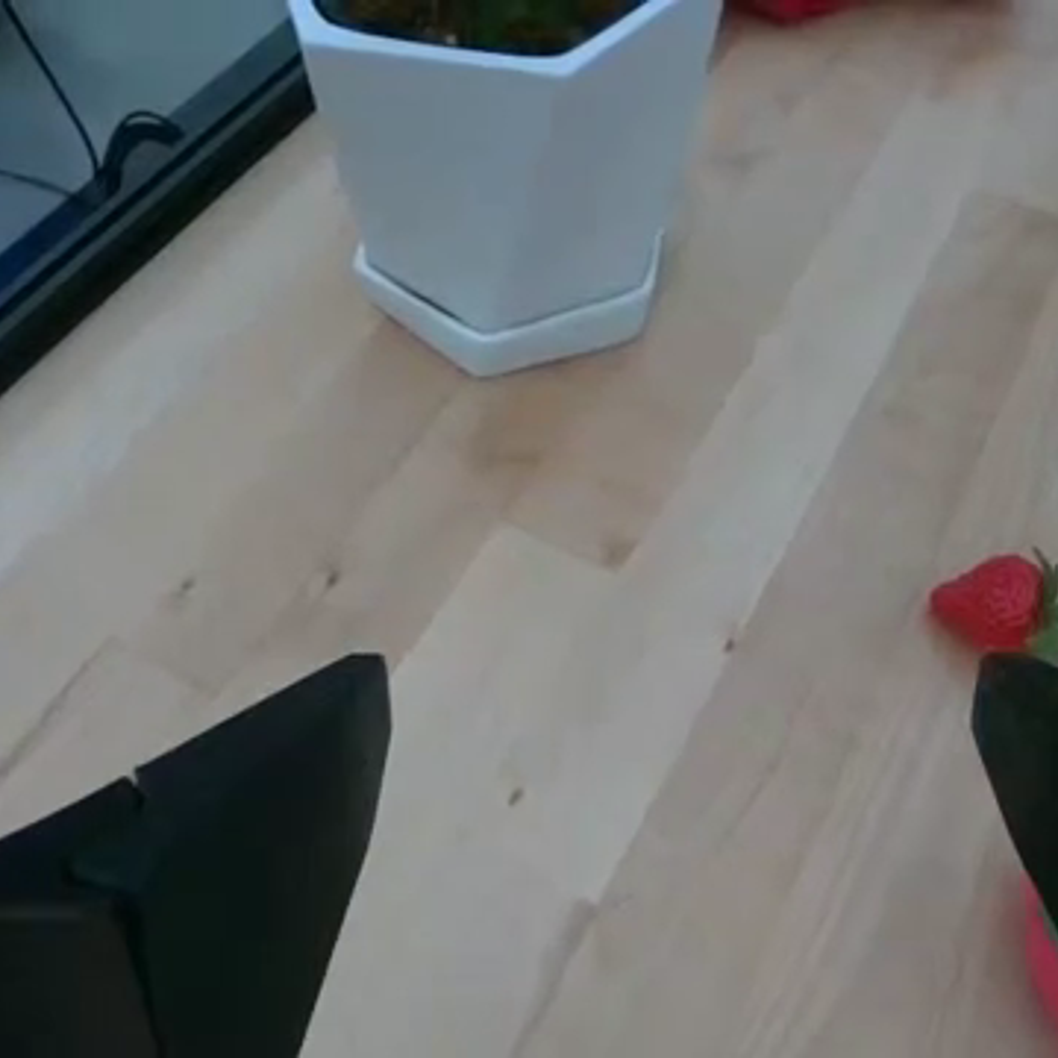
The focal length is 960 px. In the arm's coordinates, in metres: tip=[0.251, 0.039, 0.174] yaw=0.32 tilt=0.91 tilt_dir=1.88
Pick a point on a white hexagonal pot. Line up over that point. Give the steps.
White hexagonal pot: pixel (509, 151)
Going straight down, the gripper lands at: (633, 960)
Offset right in the picture: about -0.037 m
Offset up in the picture: about 0.206 m
Picture right, in the arm's axes = (cos(yaw), sin(yaw)) = (cos(0.32), sin(0.32)) = (0.949, 0.315)
Picture up, in the arm's axes = (-sin(yaw), cos(yaw)) = (-0.315, 0.949)
Move = offset right * picture right + offset up * picture up = -0.037 * (0.949, 0.315) + 0.206 * (-0.315, 0.949) = (-0.100, 0.184) m
New position = tip + move = (0.251, 0.039) + (-0.100, 0.184) = (0.151, 0.223) m
Distance to move = sqrt((-0.100)^2 + 0.184^2) = 0.209 m
Lined up before the move (within 0.02 m)? 0.209 >= 0.02, so no
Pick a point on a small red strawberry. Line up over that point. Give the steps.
Small red strawberry: pixel (1003, 612)
Going straight down, the gripper lands at: (633, 960)
Offset right in the picture: about 0.117 m
Offset up in the picture: about 0.097 m
Picture right, in the arm's axes = (cos(yaw), sin(yaw)) = (cos(0.32), sin(0.32)) = (0.949, 0.315)
Picture up, in the arm's axes = (-sin(yaw), cos(yaw)) = (-0.315, 0.949)
Move = offset right * picture right + offset up * picture up = 0.117 * (0.949, 0.315) + 0.097 * (-0.315, 0.949) = (0.080, 0.129) m
New position = tip + move = (0.251, 0.039) + (0.080, 0.129) = (0.331, 0.168) m
Distance to move = sqrt(0.080^2 + 0.129^2) = 0.152 m
Lined up before the move (within 0.02 m)? 0.152 >= 0.02, so no
